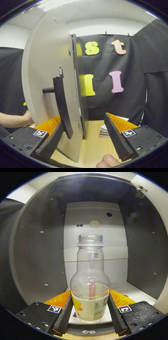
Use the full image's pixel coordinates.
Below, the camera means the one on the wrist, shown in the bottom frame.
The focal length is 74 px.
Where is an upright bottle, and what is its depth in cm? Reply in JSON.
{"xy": [90, 281], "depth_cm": 9.2}
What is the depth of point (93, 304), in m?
0.086
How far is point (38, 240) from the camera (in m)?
0.149
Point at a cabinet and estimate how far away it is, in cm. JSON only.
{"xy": [36, 249], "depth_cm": 14.7}
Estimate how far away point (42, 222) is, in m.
0.152
